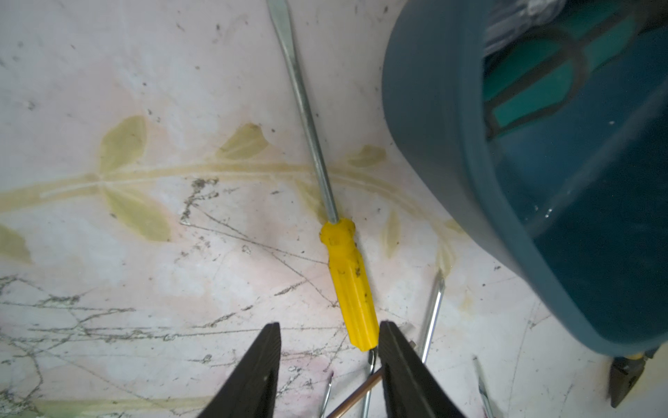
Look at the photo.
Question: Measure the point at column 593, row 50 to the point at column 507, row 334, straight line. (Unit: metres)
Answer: 0.175 metres

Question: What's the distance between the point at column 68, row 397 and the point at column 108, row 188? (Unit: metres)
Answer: 0.107 metres

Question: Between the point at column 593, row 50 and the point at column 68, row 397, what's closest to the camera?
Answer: The point at column 593, row 50

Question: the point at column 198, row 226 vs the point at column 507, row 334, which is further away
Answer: The point at column 507, row 334

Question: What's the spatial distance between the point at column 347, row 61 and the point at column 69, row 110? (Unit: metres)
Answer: 0.107 metres

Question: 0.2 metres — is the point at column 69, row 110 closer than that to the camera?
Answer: Yes

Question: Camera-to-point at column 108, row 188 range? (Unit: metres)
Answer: 0.095 metres

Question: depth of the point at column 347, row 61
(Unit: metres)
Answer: 0.100 metres

